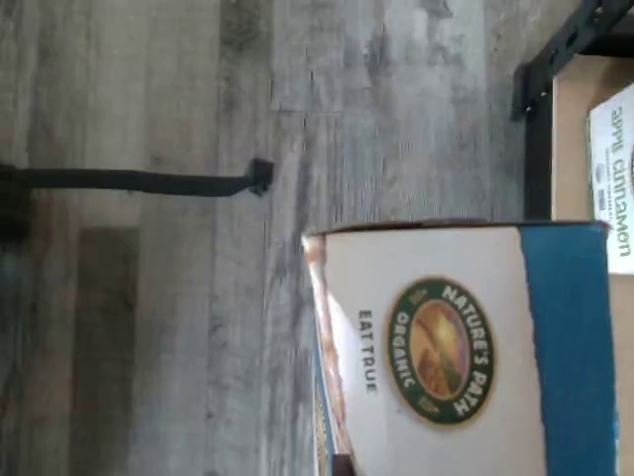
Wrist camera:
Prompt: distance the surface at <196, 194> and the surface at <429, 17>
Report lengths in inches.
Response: approx. 10.7 in

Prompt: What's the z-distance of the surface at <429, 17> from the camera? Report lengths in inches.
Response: approx. 22.1 in

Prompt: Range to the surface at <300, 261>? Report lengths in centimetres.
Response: approx. 53.9 cm

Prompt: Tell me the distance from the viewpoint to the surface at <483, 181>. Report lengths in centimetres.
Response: approx. 54.5 cm

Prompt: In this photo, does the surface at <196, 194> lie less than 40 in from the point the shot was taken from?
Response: yes

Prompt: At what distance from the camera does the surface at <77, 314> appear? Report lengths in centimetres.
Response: approx. 53.7 cm

